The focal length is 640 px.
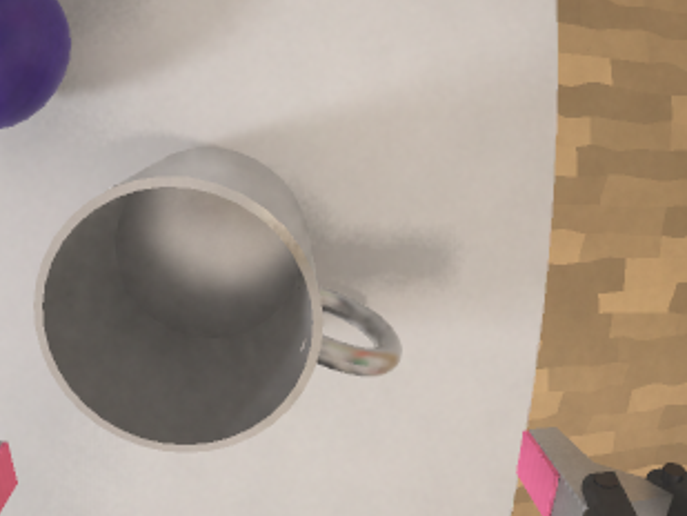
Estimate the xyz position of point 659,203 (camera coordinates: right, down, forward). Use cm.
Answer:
(52.3, -9.5, 96.6)

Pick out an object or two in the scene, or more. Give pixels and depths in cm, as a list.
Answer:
- mug [194, 305]: 27.8 cm

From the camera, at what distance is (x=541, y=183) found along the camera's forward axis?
0.283 m

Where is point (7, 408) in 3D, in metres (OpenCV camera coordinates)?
(-0.171, 0.076, 0.286)

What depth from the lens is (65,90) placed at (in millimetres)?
252

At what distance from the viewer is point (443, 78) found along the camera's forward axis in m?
0.267

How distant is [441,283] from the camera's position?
29.1cm

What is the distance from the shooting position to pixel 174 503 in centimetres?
30.9

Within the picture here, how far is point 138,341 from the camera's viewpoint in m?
0.250

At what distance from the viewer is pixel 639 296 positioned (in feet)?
3.297

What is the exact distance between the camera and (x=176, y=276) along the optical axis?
274 millimetres
